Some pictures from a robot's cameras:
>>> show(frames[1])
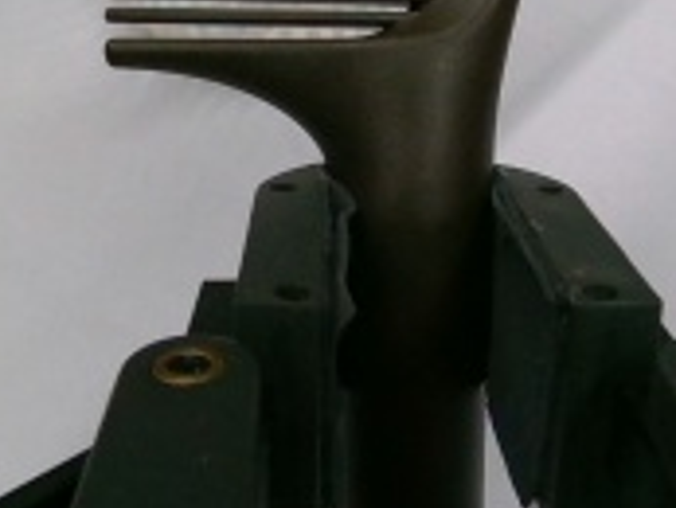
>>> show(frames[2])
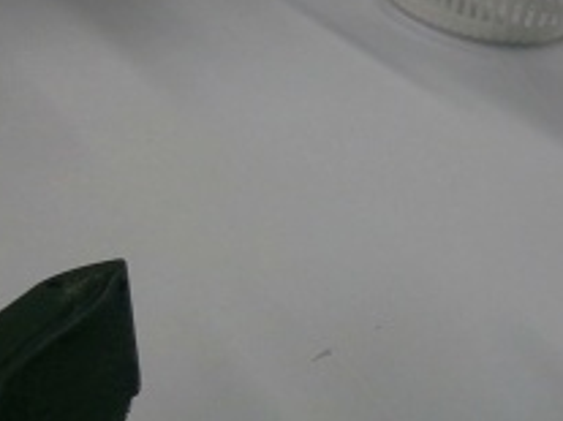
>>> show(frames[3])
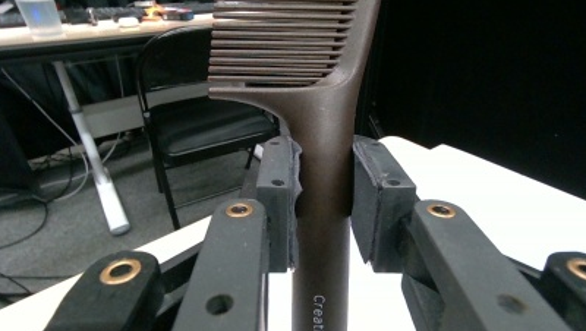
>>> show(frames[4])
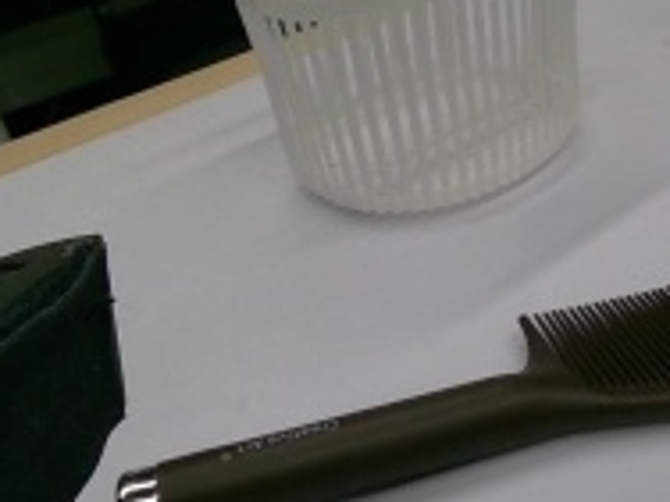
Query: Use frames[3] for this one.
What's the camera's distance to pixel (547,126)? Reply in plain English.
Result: The depth is 90.2 cm.
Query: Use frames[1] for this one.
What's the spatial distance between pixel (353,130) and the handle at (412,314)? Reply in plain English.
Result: They're about 2.2 cm apart.
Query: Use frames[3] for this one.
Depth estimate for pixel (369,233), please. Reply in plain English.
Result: Roughly 8.4 cm from the viewpoint.
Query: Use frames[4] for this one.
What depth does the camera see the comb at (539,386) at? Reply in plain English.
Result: Estimated at 19.4 cm.
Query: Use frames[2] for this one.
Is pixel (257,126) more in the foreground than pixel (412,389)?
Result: nope
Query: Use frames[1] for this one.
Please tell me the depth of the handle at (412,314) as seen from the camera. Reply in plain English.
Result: 9.7 cm or so.
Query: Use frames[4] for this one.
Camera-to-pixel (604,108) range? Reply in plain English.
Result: About 34.0 cm from the camera.
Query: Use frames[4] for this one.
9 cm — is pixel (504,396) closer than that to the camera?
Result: nope
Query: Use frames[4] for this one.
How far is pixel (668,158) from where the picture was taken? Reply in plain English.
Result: Roughly 29.6 cm.
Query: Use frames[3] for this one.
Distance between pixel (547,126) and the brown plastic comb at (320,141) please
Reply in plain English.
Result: Approximately 109.4 cm.
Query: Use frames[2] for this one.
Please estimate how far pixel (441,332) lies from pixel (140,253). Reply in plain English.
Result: That's roughly 10.4 cm.
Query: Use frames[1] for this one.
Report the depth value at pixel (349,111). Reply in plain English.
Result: Looks like 9.5 cm.
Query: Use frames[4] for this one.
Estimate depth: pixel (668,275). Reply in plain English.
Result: Somewhere near 23.7 cm.
